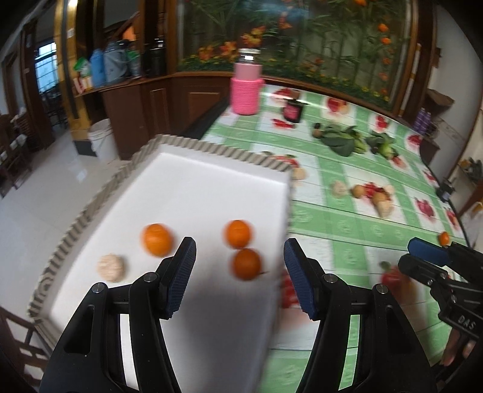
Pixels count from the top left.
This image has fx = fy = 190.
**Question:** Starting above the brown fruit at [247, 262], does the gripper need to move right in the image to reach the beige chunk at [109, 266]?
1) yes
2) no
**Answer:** 2)

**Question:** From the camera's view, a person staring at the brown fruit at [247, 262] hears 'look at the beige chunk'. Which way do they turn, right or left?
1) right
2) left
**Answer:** 2)

